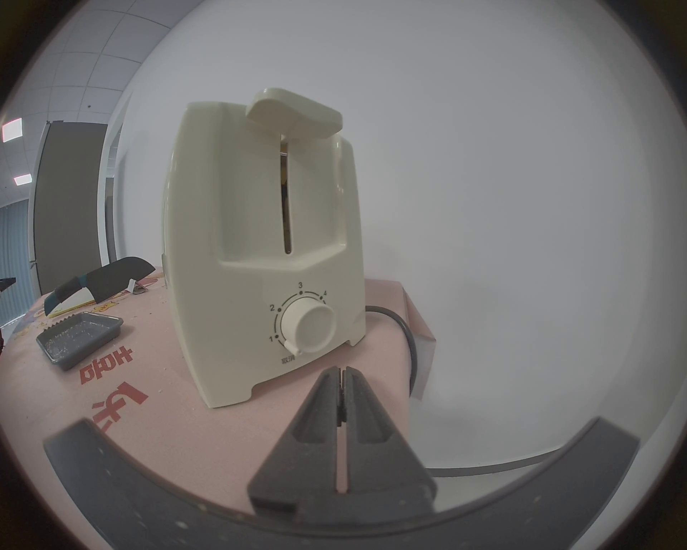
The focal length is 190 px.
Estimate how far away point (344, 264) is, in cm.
12.5
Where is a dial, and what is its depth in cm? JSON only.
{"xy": [306, 326], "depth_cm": 9.2}
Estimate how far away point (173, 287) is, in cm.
6.2
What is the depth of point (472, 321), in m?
0.304
